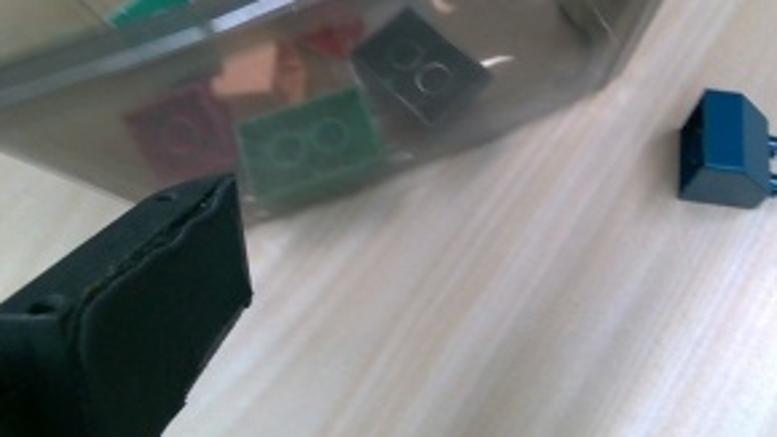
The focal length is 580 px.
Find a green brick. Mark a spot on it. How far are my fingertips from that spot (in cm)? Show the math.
Where the fingertips would meet: pixel (523, 204), depth ≈ 11.4 cm
Green brick: pixel (309, 146), depth ≈ 18.2 cm
Ahead = object depth - fingertip depth = 18.2 - 11.4 = 6.8 cm
Right of the fingertips ≈ -6.1 cm
Down from the fingertips ≈ -1.4 cm
Distance = √(ahead² + right² + down²) = √(6.8² + (-6.1)² + (-1.4)²) = 9.2 cm
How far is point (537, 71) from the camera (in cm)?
20.0
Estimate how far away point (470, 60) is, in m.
0.18
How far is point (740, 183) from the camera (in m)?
0.20
